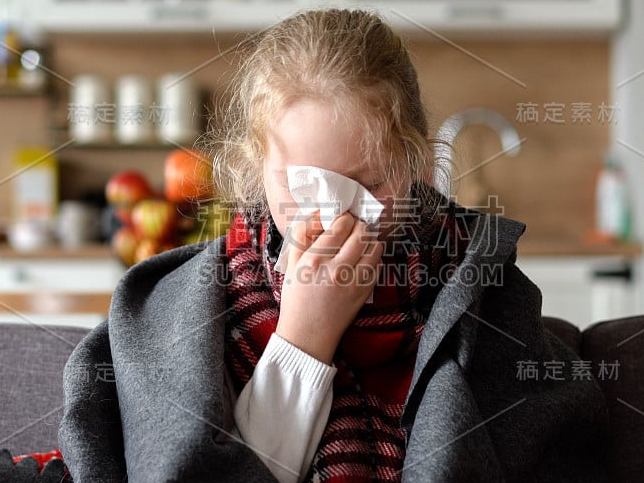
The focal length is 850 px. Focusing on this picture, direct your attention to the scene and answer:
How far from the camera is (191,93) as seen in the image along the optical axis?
3.19 m

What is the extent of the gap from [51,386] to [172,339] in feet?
0.87

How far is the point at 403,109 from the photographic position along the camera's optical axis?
885 millimetres

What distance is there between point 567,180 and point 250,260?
2.53 meters

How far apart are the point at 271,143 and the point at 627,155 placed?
8.14ft

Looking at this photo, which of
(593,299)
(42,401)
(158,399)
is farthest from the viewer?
(593,299)

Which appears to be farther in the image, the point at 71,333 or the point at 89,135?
the point at 89,135

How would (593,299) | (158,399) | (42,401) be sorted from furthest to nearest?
(593,299)
(42,401)
(158,399)

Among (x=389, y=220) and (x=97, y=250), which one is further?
(x=97, y=250)

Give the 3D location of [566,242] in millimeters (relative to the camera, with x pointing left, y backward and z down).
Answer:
(-875, -3021, 4)

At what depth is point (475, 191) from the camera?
316cm

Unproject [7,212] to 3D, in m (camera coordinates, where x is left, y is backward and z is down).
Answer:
(1.19, -3.25, -0.11)

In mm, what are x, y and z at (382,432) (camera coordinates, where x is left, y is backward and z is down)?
(-60, -846, 190)

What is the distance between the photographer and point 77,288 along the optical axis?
2958mm

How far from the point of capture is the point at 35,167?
3.18 meters

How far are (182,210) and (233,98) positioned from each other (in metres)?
0.45

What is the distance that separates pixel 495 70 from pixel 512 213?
544mm

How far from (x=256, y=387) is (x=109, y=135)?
2534 millimetres

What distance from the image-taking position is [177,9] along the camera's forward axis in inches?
116

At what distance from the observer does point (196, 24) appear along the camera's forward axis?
296 centimetres

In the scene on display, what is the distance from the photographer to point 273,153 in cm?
85

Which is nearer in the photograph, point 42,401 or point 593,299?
point 42,401

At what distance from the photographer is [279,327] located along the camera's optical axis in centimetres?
84
